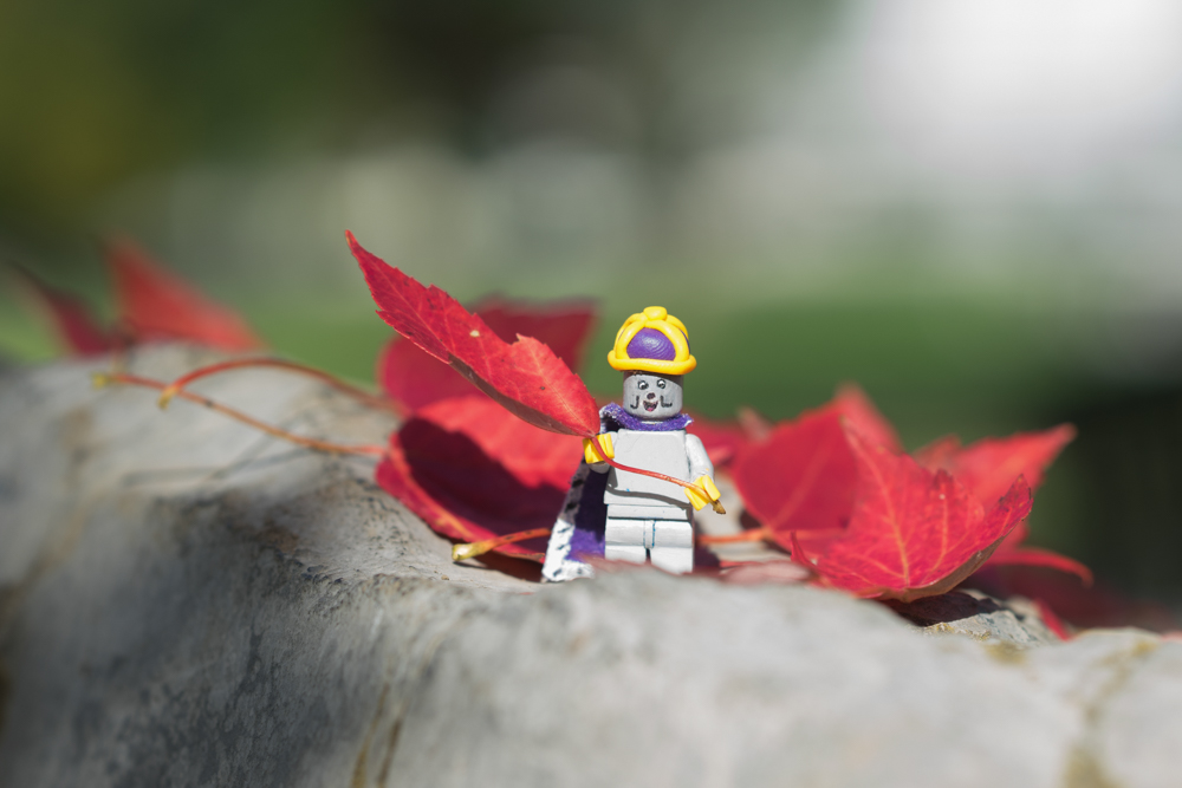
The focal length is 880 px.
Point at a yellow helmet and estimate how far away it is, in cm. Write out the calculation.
Position in the image: (653, 344)
Opposite edges: (616, 342), (688, 346)
Apparent span = √((688 − 616)² + (346 − 342)²) = 72 px
True span ≈ 1.2 cm
Depth = focal length × true span ÷ apparent span = 880 × 1.2 ÷ 72 = 14.7 cm
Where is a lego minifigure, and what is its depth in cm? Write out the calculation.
Position in the image: (642, 445)
Opposite edges: (616, 559), (670, 316)
Apparent span = √((670 − 616)² + (559 − 316)²) = 249 px
True span ≈ 4.1 cm
Depth = focal length × true span ÷ apparent span = 880 × 4.1 ÷ 249 = 14.5 cm
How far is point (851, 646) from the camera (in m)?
0.103
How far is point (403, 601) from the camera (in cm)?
12.3
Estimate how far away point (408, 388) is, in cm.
18.3
